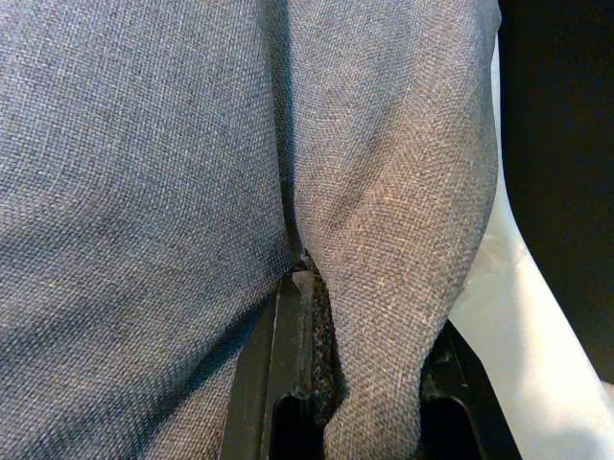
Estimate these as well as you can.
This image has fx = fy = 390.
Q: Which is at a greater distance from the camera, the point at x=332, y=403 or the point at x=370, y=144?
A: The point at x=370, y=144.
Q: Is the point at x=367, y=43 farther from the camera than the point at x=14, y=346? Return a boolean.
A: True
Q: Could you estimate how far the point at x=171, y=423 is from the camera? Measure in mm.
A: About 77 mm.
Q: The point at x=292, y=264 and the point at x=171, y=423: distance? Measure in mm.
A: About 43 mm.
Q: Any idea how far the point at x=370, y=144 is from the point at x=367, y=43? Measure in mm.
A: About 31 mm.
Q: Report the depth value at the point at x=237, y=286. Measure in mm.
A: About 89 mm.
